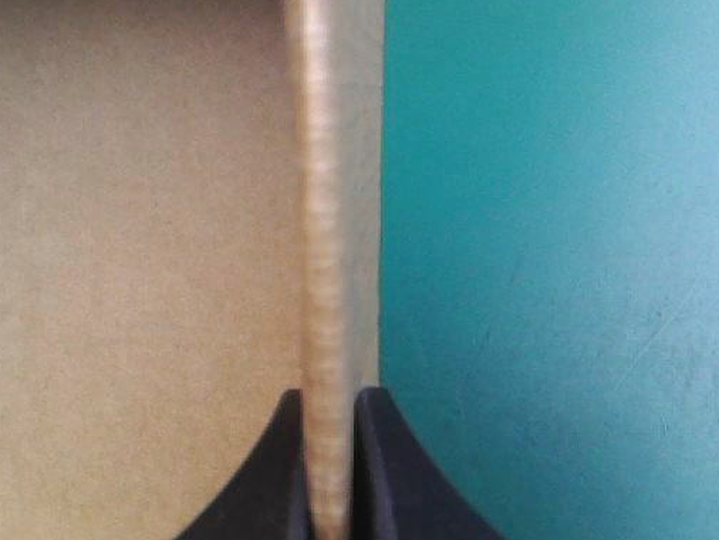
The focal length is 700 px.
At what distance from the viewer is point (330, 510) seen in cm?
9.5

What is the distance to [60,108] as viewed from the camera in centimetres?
18.5

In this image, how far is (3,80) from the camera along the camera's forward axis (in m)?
0.186

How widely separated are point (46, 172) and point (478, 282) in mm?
276

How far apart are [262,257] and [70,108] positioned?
65mm

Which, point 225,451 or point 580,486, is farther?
point 580,486

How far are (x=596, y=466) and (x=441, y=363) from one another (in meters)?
0.096

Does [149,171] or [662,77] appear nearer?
[149,171]

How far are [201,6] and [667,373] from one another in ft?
0.955

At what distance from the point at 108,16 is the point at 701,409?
12.32 inches

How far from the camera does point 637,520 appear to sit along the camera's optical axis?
1.124 feet

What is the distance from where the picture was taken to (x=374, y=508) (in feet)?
0.279

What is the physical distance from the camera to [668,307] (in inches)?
14.52

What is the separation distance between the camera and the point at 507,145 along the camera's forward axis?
1.421 feet

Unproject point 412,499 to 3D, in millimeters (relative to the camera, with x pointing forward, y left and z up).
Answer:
(85, -6, -27)

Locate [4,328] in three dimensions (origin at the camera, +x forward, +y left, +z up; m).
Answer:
(0.198, 0.101, -0.017)

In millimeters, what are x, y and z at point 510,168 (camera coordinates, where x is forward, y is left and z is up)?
(429, -91, 62)

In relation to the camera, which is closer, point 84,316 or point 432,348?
point 84,316

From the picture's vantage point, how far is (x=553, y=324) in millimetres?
389

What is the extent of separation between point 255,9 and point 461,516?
0.444 feet

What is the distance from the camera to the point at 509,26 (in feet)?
1.438
